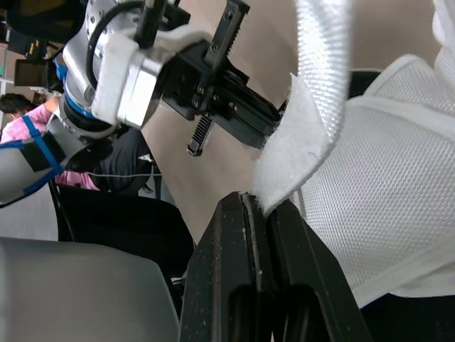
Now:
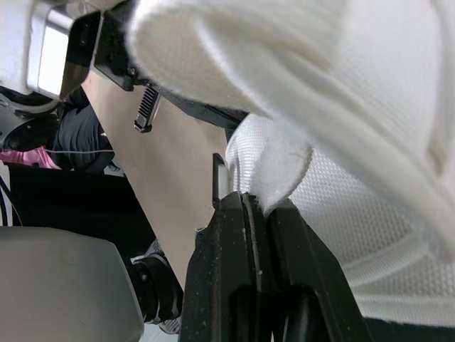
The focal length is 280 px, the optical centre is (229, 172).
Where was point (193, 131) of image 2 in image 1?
[241, 157]
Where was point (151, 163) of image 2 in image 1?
[198, 186]
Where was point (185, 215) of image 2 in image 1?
hidden
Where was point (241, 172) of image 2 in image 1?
[308, 195]
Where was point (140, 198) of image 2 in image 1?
[186, 219]
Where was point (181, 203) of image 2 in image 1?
hidden
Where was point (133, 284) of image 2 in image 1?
[173, 305]
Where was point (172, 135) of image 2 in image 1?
[220, 160]
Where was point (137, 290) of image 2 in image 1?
[177, 311]
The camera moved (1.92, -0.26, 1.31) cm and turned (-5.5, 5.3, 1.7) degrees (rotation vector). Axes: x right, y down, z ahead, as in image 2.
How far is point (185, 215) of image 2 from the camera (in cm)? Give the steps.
In image 1: hidden, so can't triangulate
Depth: about 25.3 cm
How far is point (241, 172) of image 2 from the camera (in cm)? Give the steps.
In image 1: (308, 195)
Lens distortion: small
With the camera's turn undone = (308, 195) rotated by (5.5, -5.3, -1.7) degrees = (281, 166)
Parallax in x = 281 - 241 = 40 px
Pixels from centre = 281 - 229 = 52 px
Depth = (focal length * move right - pixels from centre * move ahead) / parallax = (280 * 1.92 - 52 * 1.31) / 40 = (537.6 - 68.12) / 40 = 469.48 / 40 = 11.7 cm
